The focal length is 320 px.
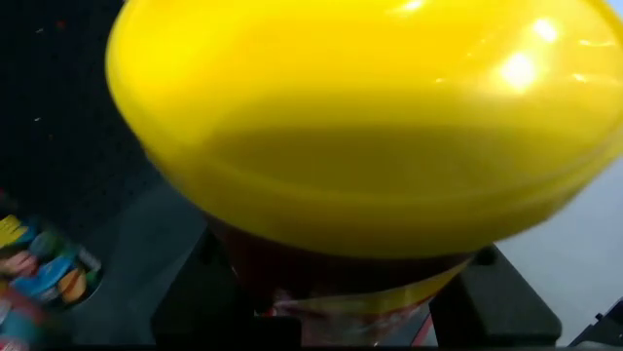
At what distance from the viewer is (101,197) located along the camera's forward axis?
448 mm

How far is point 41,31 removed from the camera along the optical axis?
1.123ft

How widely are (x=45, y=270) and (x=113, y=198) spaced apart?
0.15 meters

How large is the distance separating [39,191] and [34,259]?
0.13m

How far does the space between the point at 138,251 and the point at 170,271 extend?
0.07 metres

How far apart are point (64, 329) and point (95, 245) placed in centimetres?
11.4

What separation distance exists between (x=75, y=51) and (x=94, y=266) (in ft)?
0.83

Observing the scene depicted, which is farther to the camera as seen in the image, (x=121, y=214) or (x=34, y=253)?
(x=121, y=214)

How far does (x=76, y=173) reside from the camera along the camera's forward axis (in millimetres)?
415

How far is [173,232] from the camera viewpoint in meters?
0.42

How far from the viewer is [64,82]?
0.37m

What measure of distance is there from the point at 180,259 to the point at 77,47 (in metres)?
0.28

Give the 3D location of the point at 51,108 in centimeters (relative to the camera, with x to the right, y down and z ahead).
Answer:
(-31.0, -8.9, 37.2)

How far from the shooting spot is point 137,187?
1.573 feet

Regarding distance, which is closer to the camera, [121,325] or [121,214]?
[121,325]

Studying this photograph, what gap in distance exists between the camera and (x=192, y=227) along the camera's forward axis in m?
0.42

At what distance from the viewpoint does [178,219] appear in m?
0.44

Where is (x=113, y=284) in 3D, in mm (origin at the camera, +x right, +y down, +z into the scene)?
(-239, 120, 378)

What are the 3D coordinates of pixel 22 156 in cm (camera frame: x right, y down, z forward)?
(-34.1, -3.2, 37.0)

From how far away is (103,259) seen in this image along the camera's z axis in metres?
0.41
